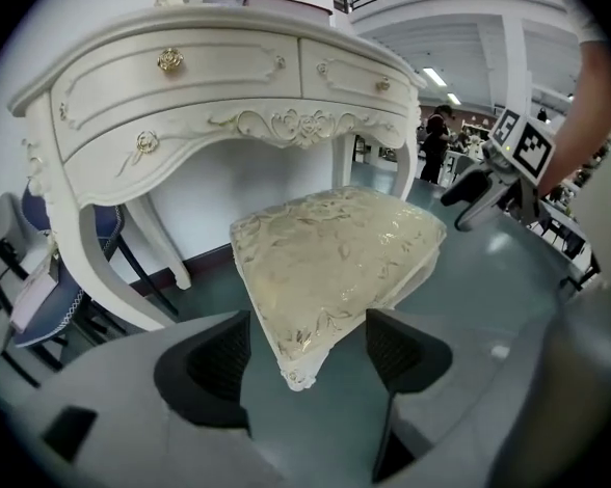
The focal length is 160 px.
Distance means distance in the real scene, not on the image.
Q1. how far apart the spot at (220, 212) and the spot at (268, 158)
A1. 12.2 inches.

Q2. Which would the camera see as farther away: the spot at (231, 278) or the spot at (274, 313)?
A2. The spot at (231, 278).

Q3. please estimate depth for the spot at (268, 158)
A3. 23.8 inches.

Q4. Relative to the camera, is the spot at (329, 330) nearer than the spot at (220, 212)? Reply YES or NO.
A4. YES.

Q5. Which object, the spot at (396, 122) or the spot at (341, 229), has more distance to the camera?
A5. The spot at (396, 122).

